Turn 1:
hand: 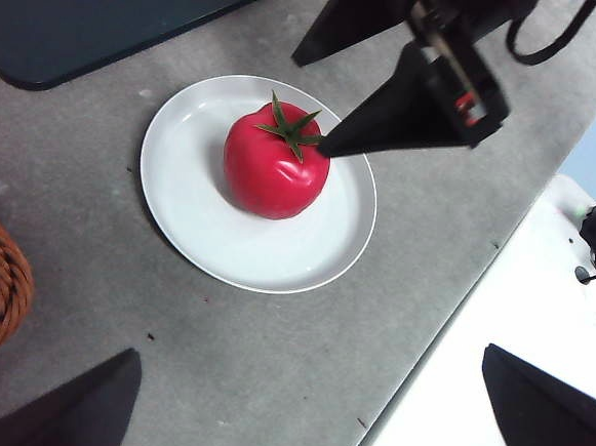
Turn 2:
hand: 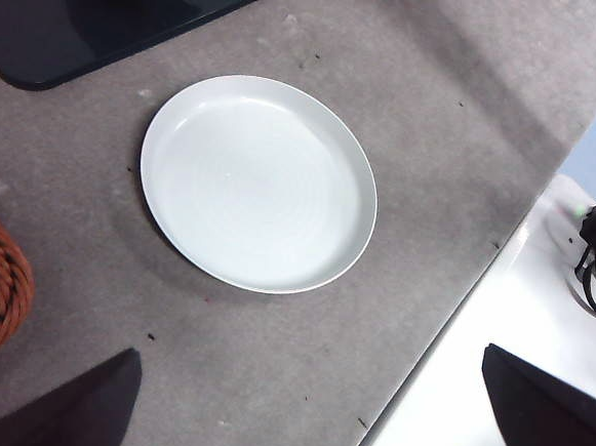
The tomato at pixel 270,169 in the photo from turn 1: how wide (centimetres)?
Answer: roughly 7.5 cm
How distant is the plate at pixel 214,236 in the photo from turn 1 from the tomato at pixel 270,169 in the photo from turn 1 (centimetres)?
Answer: Roughly 6.9 cm.
